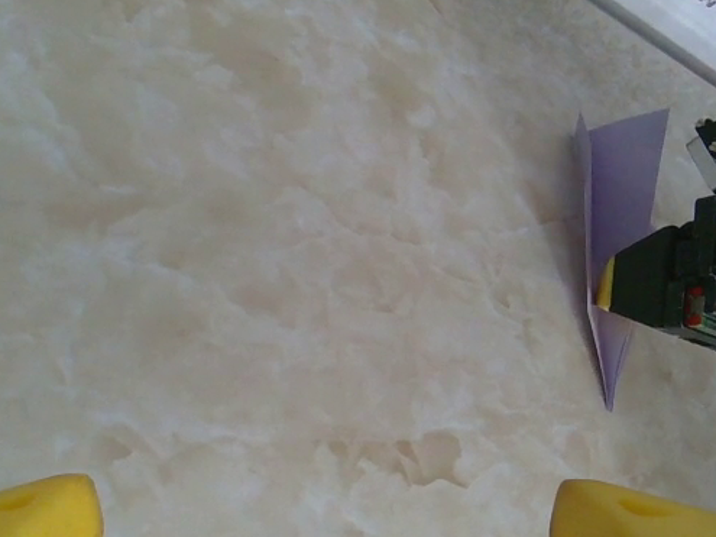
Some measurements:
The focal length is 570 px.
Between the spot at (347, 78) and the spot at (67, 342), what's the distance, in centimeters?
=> They're about 21.7 centimeters apart.
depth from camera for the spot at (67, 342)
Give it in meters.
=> The camera is 0.208 meters from the spot at (67, 342).
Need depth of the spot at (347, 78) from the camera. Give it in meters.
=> 0.339 meters from the camera.
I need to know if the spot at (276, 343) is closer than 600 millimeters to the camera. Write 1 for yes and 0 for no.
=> 1
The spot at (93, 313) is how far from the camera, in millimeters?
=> About 217 millimeters.
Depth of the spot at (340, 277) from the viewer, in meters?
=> Maybe 0.286 meters.
